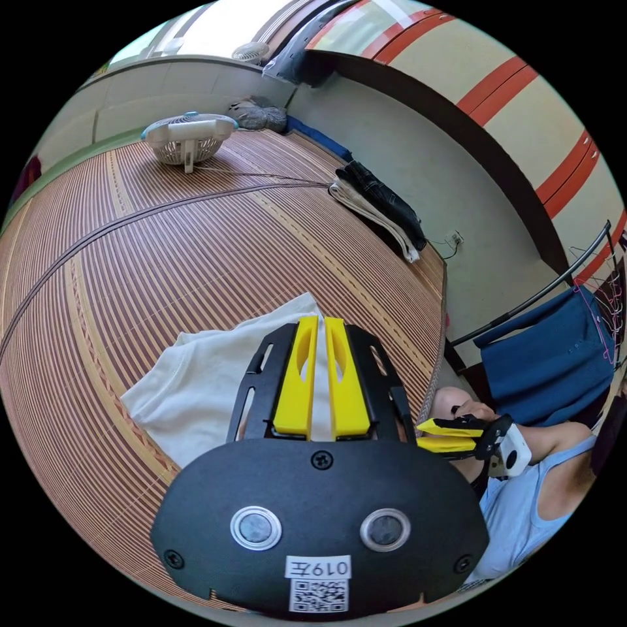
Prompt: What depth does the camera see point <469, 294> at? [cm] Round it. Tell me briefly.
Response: The distance between the lens and point <469, 294> is 198 cm.

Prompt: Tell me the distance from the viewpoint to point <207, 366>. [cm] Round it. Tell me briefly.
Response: From where the picture was taken, point <207, 366> is about 32 cm away.

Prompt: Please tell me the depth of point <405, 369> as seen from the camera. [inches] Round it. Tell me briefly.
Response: Point <405, 369> sits 26 in from the camera.

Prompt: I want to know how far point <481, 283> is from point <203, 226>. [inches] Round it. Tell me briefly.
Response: A string stretched from point <481, 283> to point <203, 226> would measure 113 in.

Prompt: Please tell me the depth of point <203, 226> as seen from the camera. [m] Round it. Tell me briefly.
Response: The z-distance from the camera to point <203, 226> is 0.50 m.

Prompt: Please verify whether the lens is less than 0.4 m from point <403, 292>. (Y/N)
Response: N

